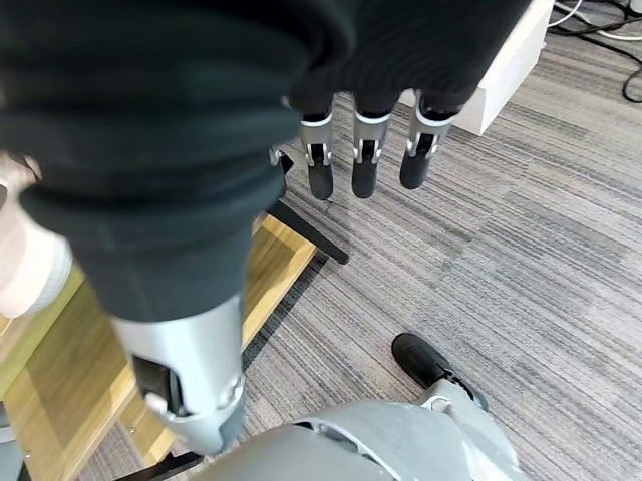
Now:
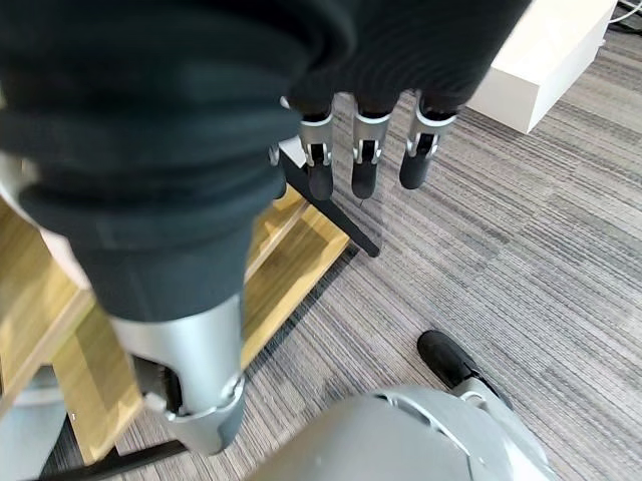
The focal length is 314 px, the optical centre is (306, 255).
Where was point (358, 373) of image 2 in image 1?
[334, 383]
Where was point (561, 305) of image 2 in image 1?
[525, 298]
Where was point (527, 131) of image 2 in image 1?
[480, 133]
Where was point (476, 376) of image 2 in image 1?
[449, 375]
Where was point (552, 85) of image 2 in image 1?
[498, 88]
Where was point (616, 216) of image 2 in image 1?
[569, 209]
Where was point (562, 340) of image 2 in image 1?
[529, 332]
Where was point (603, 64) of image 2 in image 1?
[546, 66]
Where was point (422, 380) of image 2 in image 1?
[398, 384]
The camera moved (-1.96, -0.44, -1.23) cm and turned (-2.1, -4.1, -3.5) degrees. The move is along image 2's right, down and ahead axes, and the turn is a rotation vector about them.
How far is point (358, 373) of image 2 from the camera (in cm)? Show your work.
In image 1: (334, 383)
Lens distortion: small
With the camera's turn undone = (334, 383) rotated by (2.1, 4.1, 3.5) degrees = (349, 373)
Parallax in x = 349 - 358 = -9 px, too small to triangulate
Depth ≈ 63.4 cm
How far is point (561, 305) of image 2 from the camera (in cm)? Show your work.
In image 1: (525, 298)
Lens distortion: small
With the camera's turn undone = (525, 298) rotated by (2.1, 4.1, 3.5) degrees = (556, 303)
Parallax in x = 556 - 561 = -5 px, too small to triangulate
Depth ≈ 53.4 cm
